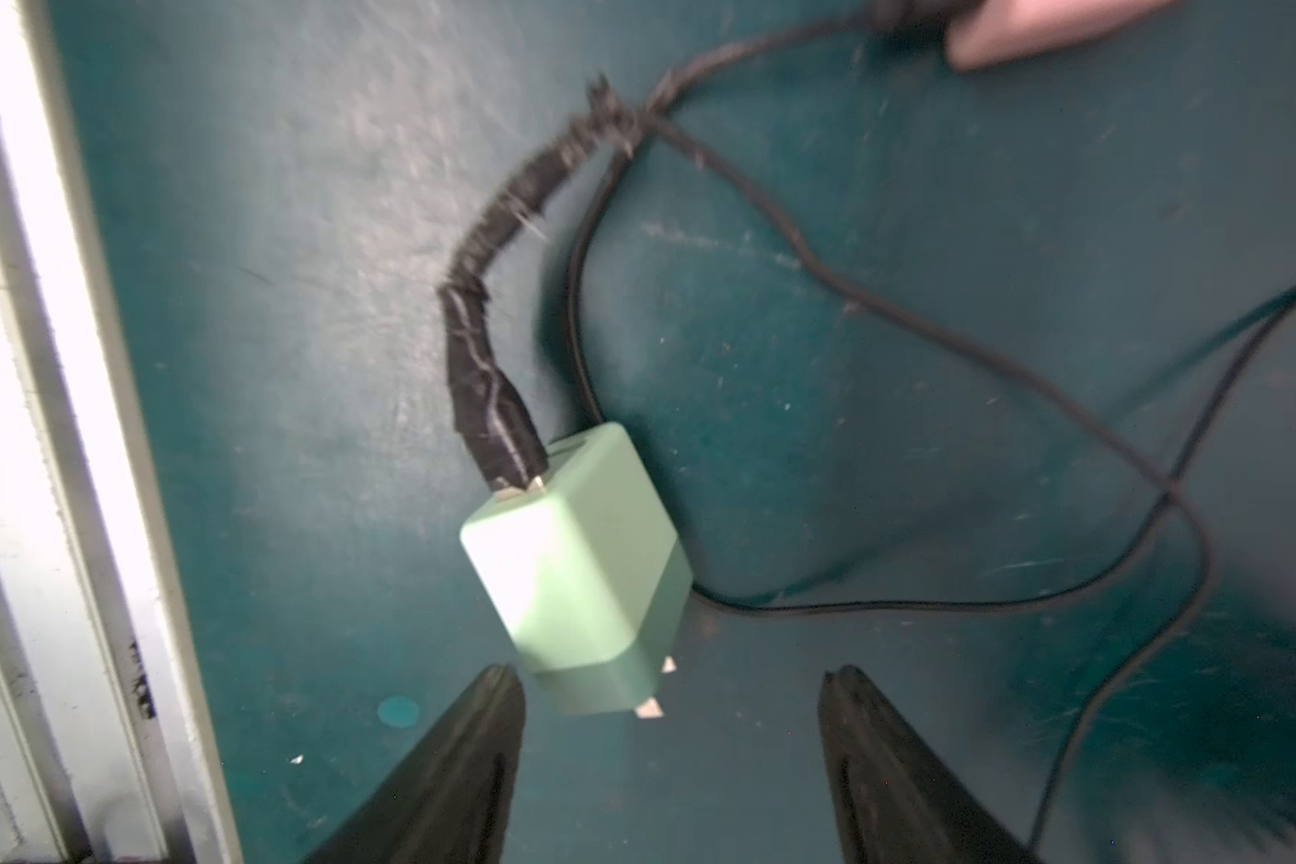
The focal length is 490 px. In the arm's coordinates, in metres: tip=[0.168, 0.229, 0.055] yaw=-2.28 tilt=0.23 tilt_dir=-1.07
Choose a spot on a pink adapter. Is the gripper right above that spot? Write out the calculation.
Pink adapter: pixel (1015, 26)
Where the gripper would land: (663, 674)
Error right in the picture: about 0.069 m
Error up in the picture: about 0.118 m
Picture right, in the arm's axes = (cos(yaw), sin(yaw)) = (cos(-2.28), sin(-2.28)) = (-0.651, -0.759)
Picture up, in the arm's axes = (-sin(yaw), cos(yaw)) = (0.759, -0.651)
Move = error right * picture right + error up * picture up = 0.069 * (-0.651, -0.759) + 0.118 * (0.759, -0.651) = (0.045, -0.129) m
Goal = tip + move = (0.168, 0.229) + (0.045, -0.129) = (0.213, 0.100) m
Length of the move = sqrt(0.045^2 + (-0.129)^2) = 0.137 m
Lined up (within 0.02 m)? 0.137 >= 0.02, so no
